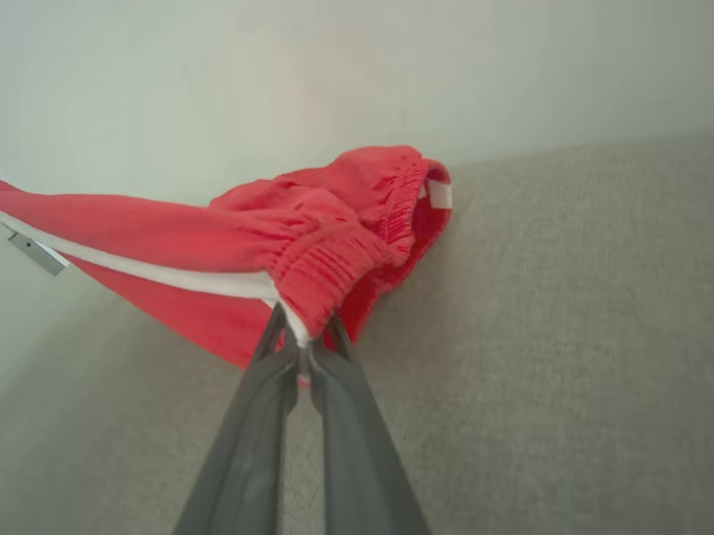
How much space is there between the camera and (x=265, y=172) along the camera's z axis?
0.596 m

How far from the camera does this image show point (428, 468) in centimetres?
15.0

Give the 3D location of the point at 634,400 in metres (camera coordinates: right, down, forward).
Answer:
(0.105, 0.050, 0.143)

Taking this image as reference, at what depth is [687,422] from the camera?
0.131 m

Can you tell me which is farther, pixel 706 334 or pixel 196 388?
pixel 196 388

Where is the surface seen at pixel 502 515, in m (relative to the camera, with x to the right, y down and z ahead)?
(0.053, 0.090, 0.130)

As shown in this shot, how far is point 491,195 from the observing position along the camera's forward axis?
0.285 m

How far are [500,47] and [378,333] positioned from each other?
1.109 ft

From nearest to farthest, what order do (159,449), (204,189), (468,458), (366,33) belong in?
(468,458)
(159,449)
(366,33)
(204,189)

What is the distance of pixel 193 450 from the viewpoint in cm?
20.4

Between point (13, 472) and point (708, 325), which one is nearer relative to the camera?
point (708, 325)

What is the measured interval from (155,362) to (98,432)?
6.7 centimetres

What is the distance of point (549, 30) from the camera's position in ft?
1.219

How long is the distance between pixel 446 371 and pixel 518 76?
35.4 cm

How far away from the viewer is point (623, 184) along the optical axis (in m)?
0.238

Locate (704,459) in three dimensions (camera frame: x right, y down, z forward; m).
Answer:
(0.114, 0.063, 0.122)

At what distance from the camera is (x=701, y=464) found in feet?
0.397

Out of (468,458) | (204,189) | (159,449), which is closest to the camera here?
(468,458)

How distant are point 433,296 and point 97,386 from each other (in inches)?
12.35

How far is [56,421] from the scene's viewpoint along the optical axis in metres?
0.292

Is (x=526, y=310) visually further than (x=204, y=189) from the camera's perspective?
No

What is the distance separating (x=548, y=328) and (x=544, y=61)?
32.5 centimetres

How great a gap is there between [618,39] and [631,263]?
28.1 centimetres
